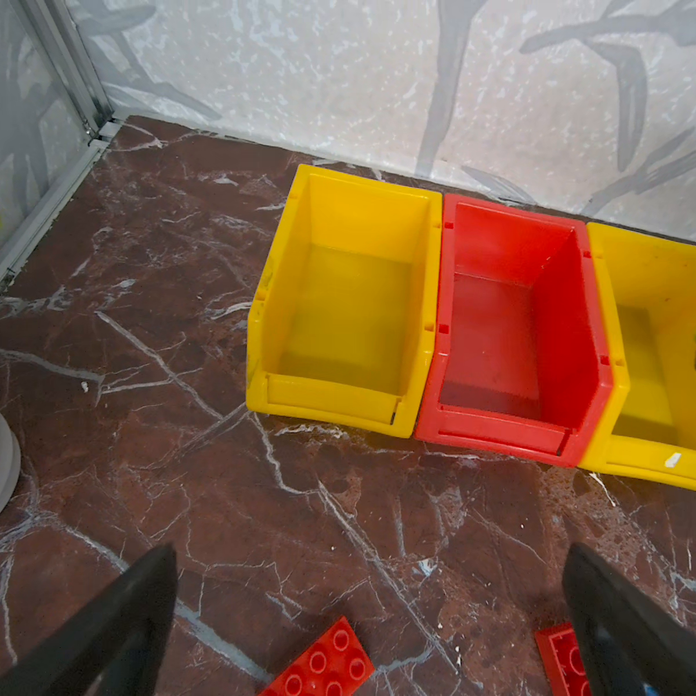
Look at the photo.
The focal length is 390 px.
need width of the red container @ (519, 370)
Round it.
12 centimeters

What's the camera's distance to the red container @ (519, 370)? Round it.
34 centimeters

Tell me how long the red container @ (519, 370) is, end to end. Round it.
18 centimeters

